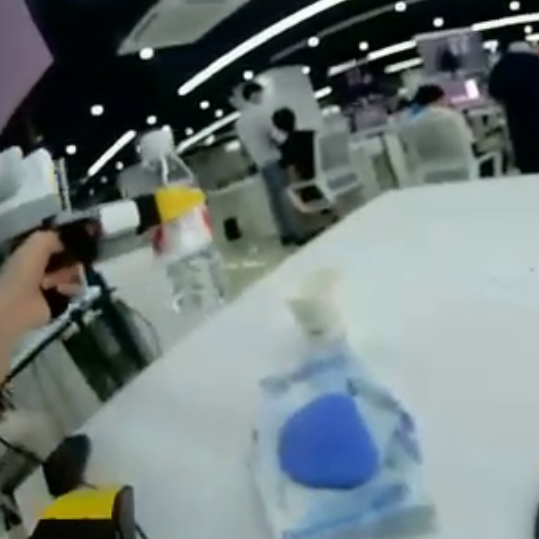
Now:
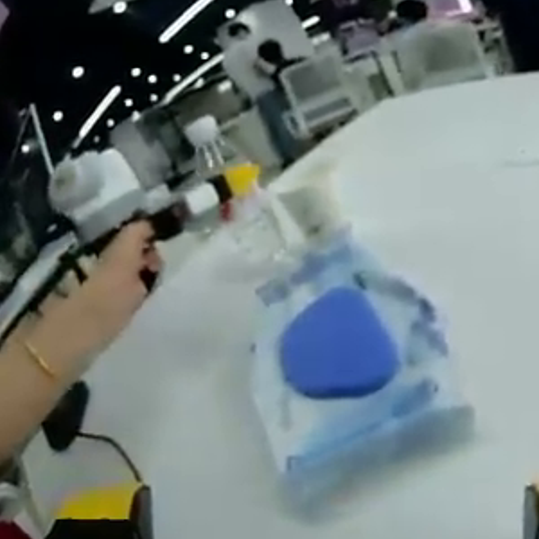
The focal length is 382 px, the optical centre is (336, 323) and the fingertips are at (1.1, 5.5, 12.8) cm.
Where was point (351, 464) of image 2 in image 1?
out of view
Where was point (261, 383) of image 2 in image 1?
[262, 467]
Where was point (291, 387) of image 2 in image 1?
[288, 475]
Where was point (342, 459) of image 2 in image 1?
out of view
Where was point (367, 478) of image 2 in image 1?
out of view
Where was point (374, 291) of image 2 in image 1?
[363, 399]
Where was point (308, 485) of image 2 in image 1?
out of view
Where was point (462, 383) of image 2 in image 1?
[430, 485]
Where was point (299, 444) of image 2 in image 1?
[293, 523]
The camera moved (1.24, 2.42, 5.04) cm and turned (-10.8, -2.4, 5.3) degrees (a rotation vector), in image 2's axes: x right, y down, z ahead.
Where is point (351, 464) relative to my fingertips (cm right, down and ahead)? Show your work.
Match in image 1: out of view, so can't triangulate
Estimated depth: about 17.9 cm
Right of the camera: about 0.7 cm
Down from the camera: about 6.9 cm
From the fingertips = (right, down, depth) - fingertips = (0.7, 6.9, 17.9) - (1.1, 5.5, 12.8) = (-0.4, 1.4, 5.1) cm
Between the fingers? no
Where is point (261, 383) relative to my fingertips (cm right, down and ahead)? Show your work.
Match in image 1: (262, 467)
Lens distortion: too large to triangulate
Estimated depth: about 25.4 cm
Right of the camera: about -5.1 cm
Down from the camera: about 4.1 cm
From the fingertips = (right, down, depth) - fingertips = (-5.1, 4.1, 25.4) - (1.1, 5.5, 12.8) = (-6.2, -1.4, 12.6) cm
Between the fingers? no
